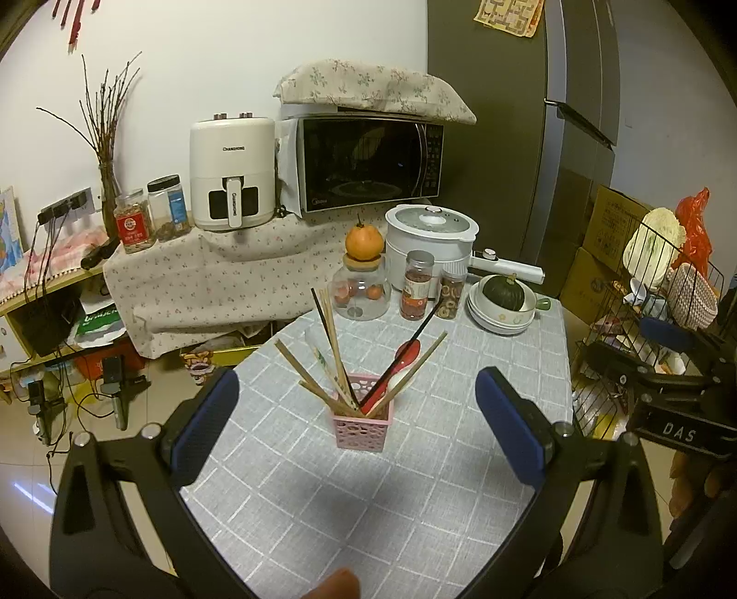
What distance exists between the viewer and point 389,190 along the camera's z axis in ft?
2.508

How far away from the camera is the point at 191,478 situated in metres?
0.064

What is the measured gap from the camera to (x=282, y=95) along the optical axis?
450mm

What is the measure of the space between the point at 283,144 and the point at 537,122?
0.744m

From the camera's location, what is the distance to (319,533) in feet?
0.848

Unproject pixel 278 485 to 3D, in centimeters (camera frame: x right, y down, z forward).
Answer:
(-10.7, 26.9, 31.3)

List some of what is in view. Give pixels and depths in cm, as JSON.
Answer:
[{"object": "desk", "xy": [415, 484], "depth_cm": 32.0}, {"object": "pink utensil basket", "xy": [363, 426], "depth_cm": 32.6}]

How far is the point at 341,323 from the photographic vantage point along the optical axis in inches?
24.09

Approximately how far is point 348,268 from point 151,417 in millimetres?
720

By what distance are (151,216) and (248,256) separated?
29.5 cm

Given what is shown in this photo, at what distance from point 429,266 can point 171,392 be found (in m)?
0.814

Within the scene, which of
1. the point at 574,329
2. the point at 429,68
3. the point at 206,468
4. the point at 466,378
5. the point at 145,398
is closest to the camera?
the point at 206,468

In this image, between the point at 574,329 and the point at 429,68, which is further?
the point at 574,329

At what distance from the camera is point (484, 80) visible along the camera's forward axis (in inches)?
27.33

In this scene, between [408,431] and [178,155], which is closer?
[408,431]

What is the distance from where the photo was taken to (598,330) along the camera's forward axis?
52.7 cm

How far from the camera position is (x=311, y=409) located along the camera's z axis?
0.428 metres

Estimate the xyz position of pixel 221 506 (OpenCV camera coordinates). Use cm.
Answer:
(-18.4, 29.5, 27.0)
